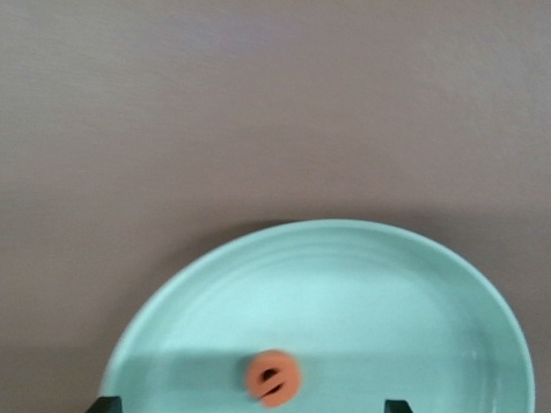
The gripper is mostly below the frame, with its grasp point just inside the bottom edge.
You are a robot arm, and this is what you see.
The green plate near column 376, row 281 — how much sideways and how much up or down to line up (inches)?

2.1 inches to the right, 1.5 inches up

Moving forward 5 inches along where it's aimed, does the hand stay short of the green plate?

Nope

